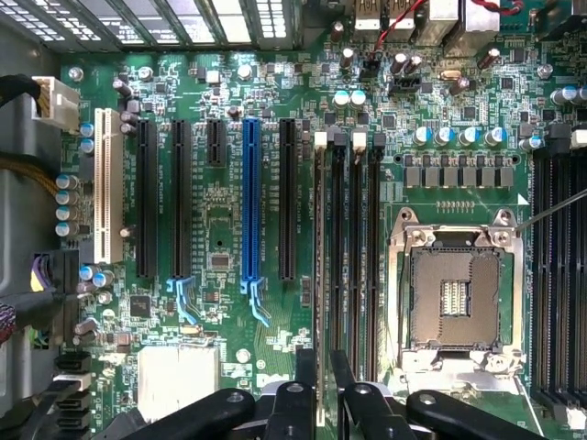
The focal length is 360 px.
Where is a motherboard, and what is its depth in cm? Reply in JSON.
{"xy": [321, 197], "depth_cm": 18.7}
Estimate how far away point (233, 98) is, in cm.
21.1
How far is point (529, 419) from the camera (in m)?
0.202
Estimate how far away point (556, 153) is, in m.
0.186
